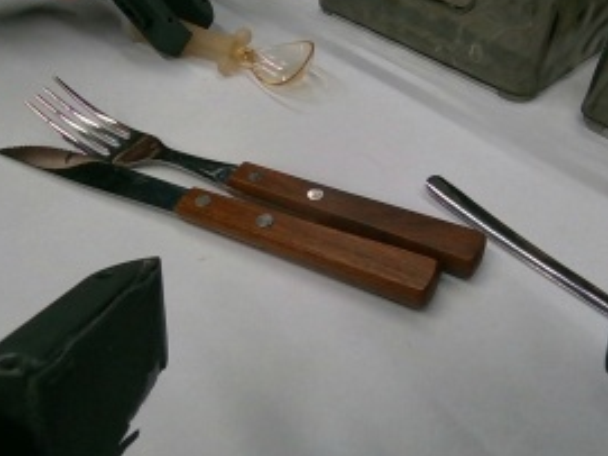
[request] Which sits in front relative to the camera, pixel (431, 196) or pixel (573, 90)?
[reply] pixel (431, 196)
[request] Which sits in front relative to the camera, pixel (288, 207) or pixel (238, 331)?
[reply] pixel (238, 331)
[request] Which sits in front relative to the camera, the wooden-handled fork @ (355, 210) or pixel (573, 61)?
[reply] the wooden-handled fork @ (355, 210)
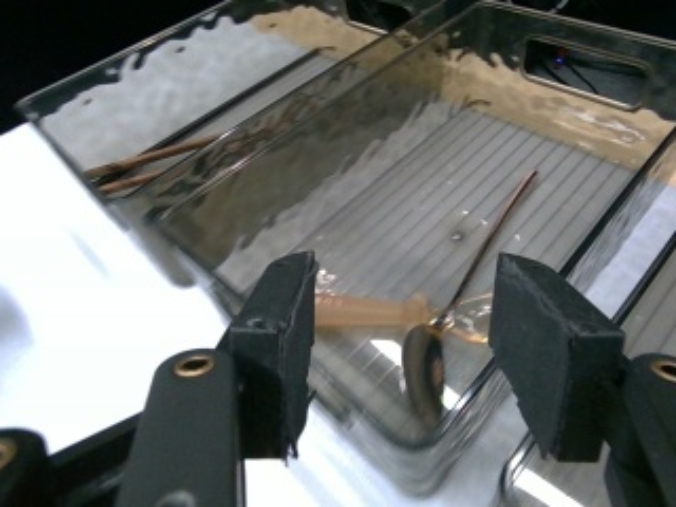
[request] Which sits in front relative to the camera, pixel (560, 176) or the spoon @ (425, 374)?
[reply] the spoon @ (425, 374)
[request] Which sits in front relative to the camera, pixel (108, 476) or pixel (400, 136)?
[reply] pixel (108, 476)
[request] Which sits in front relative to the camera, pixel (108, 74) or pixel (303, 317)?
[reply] pixel (303, 317)
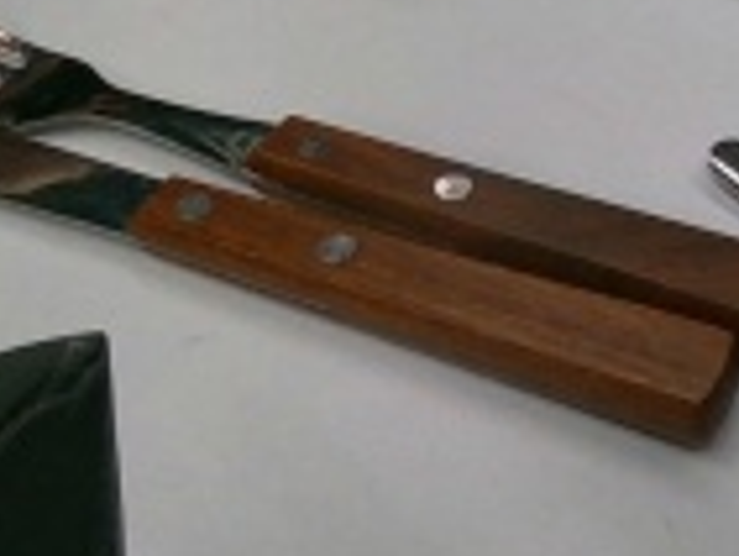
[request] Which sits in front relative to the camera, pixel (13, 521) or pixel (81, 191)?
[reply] pixel (13, 521)
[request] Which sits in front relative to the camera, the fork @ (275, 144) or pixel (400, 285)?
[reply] pixel (400, 285)
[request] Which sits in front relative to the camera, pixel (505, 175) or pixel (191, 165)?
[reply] pixel (505, 175)
